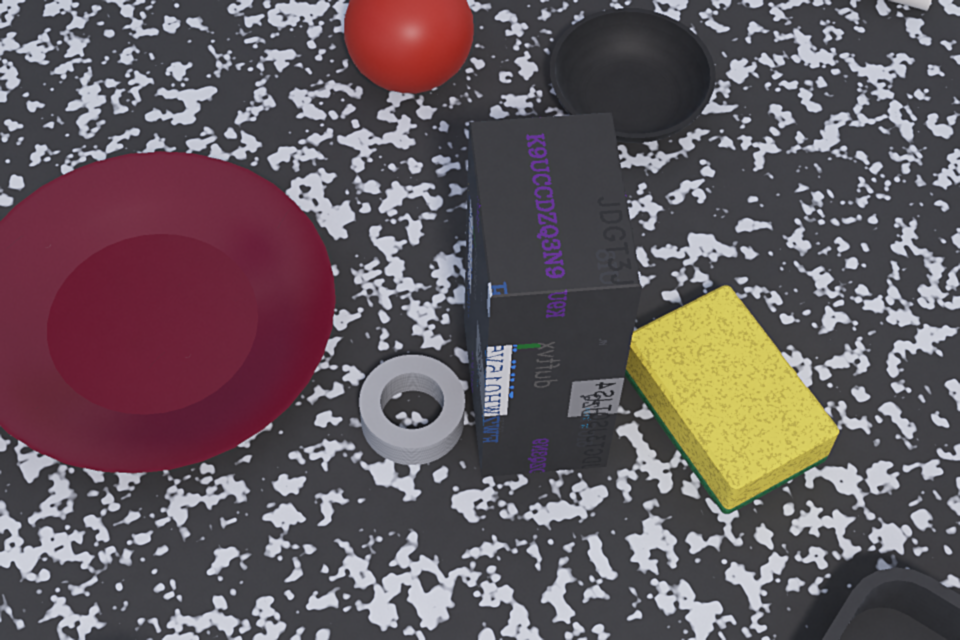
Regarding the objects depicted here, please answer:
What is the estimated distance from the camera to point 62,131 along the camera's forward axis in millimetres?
925

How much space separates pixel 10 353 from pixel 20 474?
2.52 inches

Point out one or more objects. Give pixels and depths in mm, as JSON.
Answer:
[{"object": "sponge", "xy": [728, 399], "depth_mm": 809}, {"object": "box", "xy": [547, 291], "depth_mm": 674}]

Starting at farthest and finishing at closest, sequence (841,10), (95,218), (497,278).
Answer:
(841,10) → (95,218) → (497,278)

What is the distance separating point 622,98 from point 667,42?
43 millimetres

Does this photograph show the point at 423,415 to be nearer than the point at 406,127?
Yes

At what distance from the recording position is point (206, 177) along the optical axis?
0.89m

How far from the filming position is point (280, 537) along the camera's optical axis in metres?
0.80

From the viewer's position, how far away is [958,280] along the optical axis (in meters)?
0.89

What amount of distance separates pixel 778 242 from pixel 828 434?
13.7 cm

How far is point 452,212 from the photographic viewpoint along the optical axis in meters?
0.90

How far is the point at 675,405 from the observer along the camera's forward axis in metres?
0.81

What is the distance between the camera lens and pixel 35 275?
2.838 feet

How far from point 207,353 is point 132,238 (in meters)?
0.08

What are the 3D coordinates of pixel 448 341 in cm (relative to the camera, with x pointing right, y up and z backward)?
(-1.6, -1.1, -86.1)

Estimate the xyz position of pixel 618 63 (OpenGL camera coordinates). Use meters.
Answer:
(0.080, 0.148, -0.952)

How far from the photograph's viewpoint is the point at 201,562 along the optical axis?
79.5 centimetres

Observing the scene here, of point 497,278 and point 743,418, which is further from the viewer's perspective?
point 743,418
